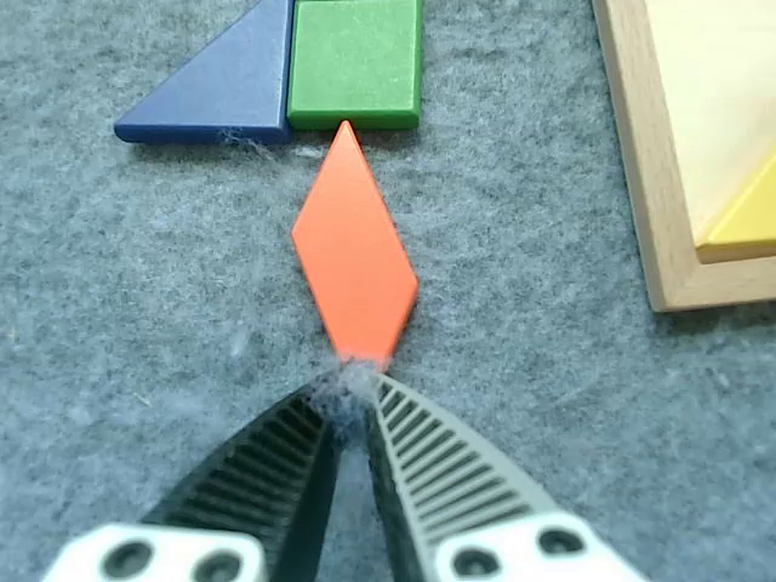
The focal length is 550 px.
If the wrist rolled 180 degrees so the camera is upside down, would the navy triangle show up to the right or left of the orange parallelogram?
right
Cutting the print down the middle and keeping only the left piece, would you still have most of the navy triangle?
yes
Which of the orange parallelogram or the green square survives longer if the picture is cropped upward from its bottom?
the green square
